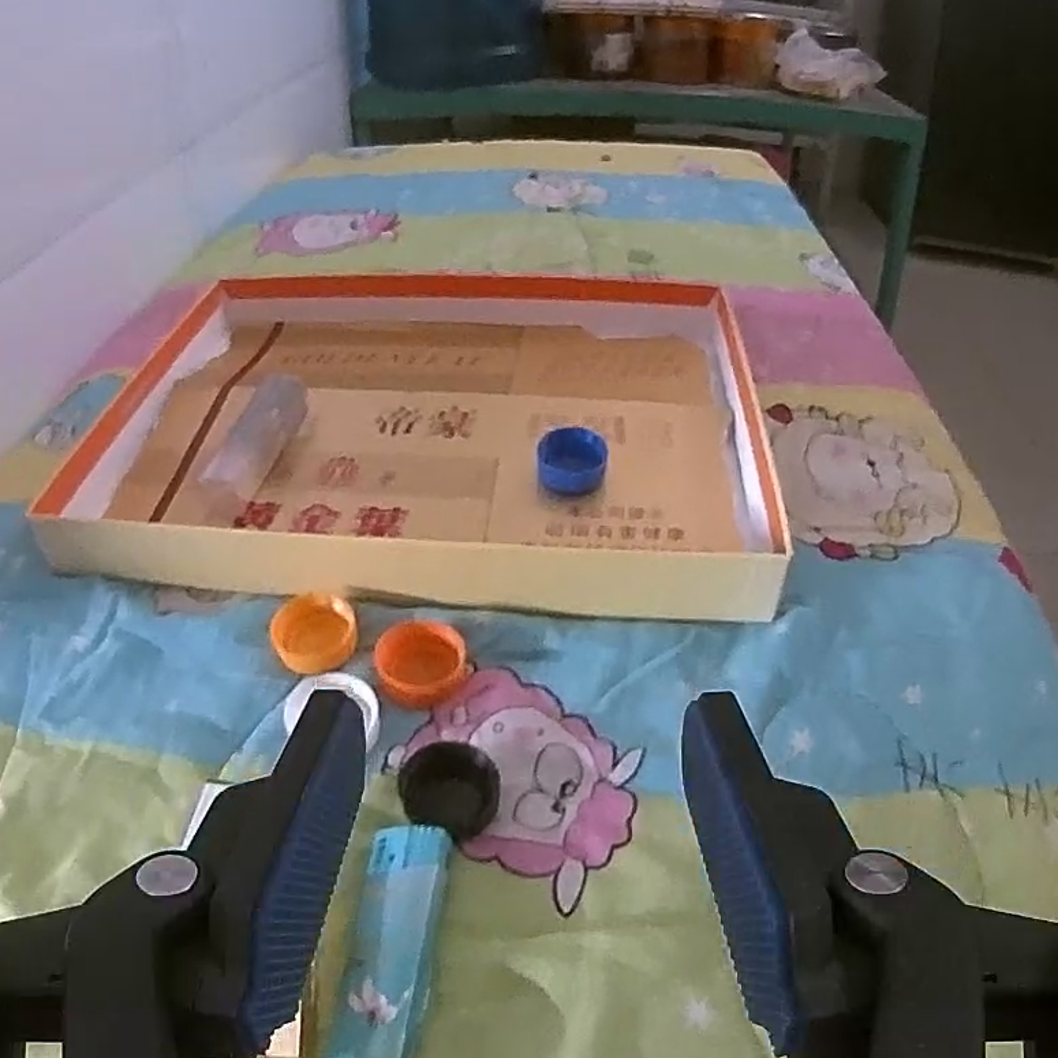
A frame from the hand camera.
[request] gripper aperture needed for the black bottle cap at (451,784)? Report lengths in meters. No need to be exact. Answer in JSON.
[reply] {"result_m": 0.03}
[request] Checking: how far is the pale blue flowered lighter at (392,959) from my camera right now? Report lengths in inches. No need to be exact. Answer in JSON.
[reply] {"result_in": 8}
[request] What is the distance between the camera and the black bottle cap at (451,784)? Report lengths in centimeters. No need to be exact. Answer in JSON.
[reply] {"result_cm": 24}
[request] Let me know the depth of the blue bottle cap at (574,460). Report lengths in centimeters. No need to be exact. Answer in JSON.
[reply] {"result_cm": 37}
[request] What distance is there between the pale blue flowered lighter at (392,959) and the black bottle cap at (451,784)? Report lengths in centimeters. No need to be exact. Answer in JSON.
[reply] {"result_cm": 6}
